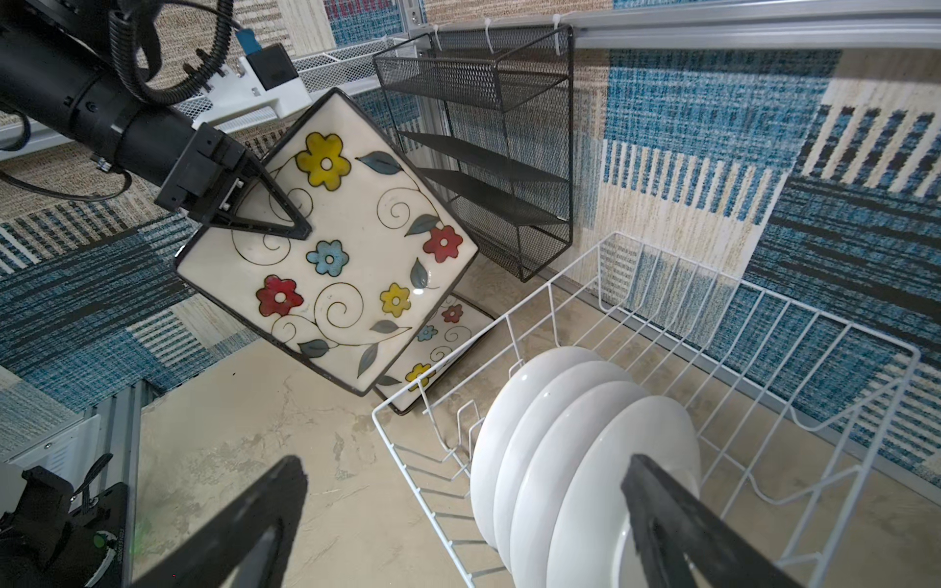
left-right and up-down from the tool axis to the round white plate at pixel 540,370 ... Right by 6.8 centimeters, down by 9.9 centimeters
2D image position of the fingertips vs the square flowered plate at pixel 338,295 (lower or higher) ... Lower
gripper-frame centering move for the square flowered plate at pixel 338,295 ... Left by 12.9 centimeters, down by 7.3 centimeters
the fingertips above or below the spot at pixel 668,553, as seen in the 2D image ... Above
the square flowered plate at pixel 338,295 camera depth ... 34.6 centimeters
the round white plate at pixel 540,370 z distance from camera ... 28.6 centimeters
